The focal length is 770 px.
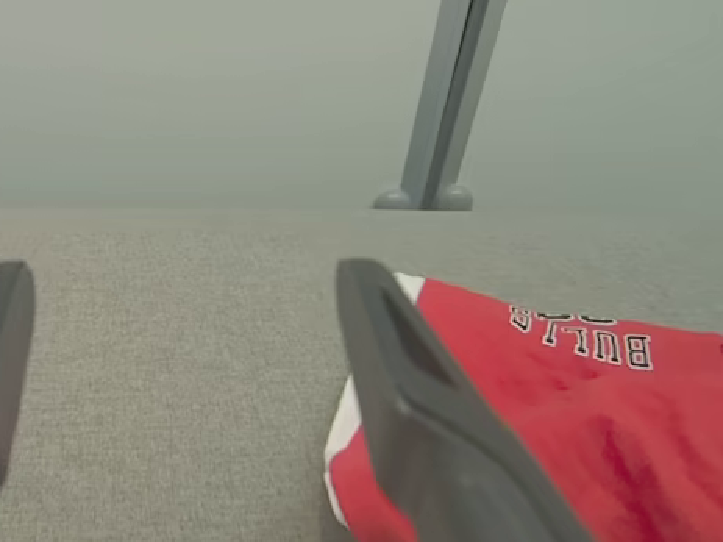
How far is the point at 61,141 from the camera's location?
2.292ft

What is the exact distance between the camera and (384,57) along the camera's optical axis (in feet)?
2.458

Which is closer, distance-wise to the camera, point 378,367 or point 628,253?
point 378,367

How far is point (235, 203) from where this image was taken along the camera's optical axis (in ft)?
2.587

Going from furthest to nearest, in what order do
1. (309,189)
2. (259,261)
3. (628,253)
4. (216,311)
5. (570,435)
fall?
(309,189), (628,253), (259,261), (216,311), (570,435)

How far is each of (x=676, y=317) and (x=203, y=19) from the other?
0.463 m

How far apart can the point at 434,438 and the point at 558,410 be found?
0.585 ft

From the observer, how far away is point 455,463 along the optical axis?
7.8 cm

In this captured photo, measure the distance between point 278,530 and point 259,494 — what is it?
0.016m

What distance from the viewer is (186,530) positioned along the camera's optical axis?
0.836ft

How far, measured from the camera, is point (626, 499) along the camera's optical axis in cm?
22.9

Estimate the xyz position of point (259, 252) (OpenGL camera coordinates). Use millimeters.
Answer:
(-56, 10, -426)

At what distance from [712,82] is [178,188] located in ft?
1.862

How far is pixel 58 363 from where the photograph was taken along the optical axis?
310mm

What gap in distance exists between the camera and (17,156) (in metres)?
0.693

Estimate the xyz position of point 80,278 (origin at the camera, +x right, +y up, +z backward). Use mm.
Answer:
(-141, -5, -372)

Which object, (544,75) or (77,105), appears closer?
(77,105)

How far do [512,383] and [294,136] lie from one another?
0.491m

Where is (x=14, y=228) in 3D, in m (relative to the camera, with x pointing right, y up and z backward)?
(-0.199, 0.024, -0.416)

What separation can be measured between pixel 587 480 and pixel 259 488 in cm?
10.9

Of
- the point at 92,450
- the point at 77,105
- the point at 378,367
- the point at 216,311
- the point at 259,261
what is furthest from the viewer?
the point at 77,105

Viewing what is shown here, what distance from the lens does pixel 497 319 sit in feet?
1.154

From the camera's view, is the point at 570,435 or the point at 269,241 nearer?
the point at 570,435
